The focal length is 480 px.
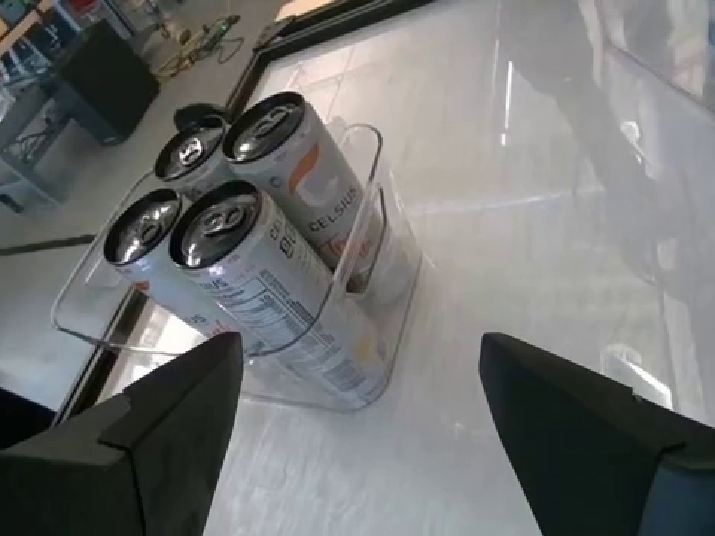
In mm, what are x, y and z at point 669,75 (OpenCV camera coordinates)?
(229, -142, 369)

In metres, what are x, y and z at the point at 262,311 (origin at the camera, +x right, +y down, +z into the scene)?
(-0.047, 0.022, 0.236)

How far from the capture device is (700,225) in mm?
294

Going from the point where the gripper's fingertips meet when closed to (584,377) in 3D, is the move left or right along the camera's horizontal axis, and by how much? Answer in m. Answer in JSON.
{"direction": "right", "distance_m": 0.036}

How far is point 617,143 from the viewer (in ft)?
1.160

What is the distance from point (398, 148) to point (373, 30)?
256mm

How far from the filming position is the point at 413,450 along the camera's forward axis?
28.7cm

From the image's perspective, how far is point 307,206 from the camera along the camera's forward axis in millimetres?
264

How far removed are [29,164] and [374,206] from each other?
13.011ft

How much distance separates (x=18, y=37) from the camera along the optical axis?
3.064 m

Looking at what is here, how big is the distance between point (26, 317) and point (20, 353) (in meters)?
0.288

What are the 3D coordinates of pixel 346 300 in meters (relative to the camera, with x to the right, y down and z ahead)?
(-0.007, 0.018, 0.272)

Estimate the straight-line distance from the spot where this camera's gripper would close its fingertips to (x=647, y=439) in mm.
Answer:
58

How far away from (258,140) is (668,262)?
0.798ft

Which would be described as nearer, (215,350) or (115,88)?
(215,350)

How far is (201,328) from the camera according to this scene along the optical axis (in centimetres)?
27.9

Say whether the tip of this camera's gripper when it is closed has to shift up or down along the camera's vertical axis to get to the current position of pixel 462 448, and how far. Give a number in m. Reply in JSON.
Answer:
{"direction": "down", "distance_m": 0.083}

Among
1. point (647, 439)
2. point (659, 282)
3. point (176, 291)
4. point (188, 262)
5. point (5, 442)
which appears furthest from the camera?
point (5, 442)

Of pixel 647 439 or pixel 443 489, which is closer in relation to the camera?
pixel 647 439

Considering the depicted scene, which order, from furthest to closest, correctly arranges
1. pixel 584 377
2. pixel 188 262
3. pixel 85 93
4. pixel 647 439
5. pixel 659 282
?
pixel 85 93 → pixel 659 282 → pixel 188 262 → pixel 584 377 → pixel 647 439

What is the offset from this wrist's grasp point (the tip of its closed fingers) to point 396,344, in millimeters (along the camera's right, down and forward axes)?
(24, 33, 224)

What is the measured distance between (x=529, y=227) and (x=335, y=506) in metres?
0.225

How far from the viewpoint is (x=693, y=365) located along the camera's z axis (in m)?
0.253

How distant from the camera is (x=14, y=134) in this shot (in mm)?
3208

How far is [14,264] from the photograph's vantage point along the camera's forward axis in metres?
3.108

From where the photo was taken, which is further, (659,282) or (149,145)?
(149,145)

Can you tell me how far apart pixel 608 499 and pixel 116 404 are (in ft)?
0.234
